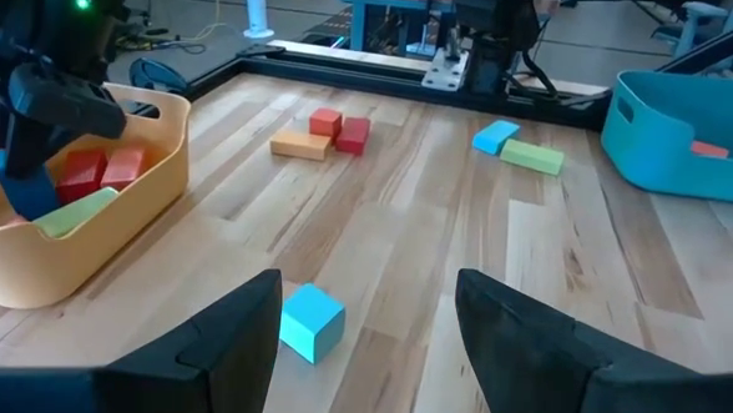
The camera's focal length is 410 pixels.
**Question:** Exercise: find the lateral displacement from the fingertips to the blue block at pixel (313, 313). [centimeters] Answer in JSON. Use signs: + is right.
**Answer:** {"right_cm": -2.4}

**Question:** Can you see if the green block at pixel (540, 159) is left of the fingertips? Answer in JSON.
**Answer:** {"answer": false}

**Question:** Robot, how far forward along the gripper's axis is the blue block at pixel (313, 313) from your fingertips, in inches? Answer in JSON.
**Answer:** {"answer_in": 4.3}

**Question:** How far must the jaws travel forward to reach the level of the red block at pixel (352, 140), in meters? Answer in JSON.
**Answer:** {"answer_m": 0.351}

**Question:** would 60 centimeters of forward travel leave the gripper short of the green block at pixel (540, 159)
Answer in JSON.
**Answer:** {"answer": false}

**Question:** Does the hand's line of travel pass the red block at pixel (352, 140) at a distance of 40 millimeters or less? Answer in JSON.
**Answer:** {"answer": true}

